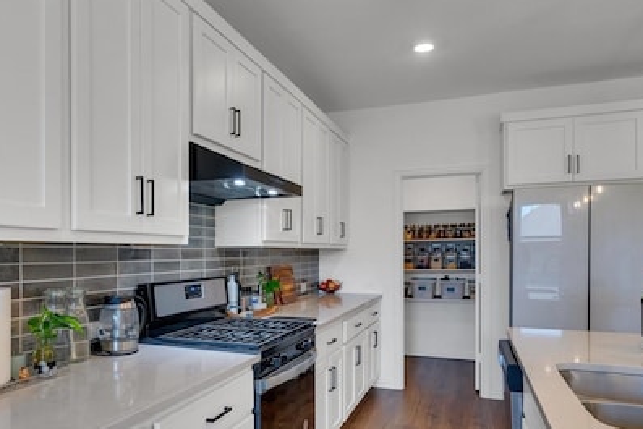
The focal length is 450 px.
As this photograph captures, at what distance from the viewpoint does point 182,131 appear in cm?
181

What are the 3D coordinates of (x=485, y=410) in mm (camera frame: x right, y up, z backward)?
(1312, -1606, -3683)

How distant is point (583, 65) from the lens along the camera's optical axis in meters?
3.59

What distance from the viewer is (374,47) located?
3160mm

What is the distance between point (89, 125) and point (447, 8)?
211cm

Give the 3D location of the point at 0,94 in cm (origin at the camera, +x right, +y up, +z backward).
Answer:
(-81, 30, -109)

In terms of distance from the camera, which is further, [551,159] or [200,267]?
[551,159]

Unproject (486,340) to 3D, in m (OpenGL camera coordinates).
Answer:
(1.40, -1.10, -3.95)

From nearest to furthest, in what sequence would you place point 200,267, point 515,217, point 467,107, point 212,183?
point 212,183 < point 200,267 < point 515,217 < point 467,107

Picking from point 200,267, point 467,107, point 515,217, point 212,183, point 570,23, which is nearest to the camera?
point 212,183

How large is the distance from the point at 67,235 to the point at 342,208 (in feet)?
10.1

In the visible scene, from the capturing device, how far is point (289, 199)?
3022 millimetres

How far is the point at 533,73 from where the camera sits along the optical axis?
12.2ft

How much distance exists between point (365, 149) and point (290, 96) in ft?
5.13

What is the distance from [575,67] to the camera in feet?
11.9

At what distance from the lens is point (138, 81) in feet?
5.20

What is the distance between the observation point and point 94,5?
1.41m

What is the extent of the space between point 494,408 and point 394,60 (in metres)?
2.85

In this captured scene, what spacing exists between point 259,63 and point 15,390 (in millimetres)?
2003

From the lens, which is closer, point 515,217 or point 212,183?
point 212,183

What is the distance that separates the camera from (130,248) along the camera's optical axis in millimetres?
1951

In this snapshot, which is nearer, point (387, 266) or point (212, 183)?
point (212, 183)

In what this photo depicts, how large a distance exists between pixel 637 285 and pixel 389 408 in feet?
6.37
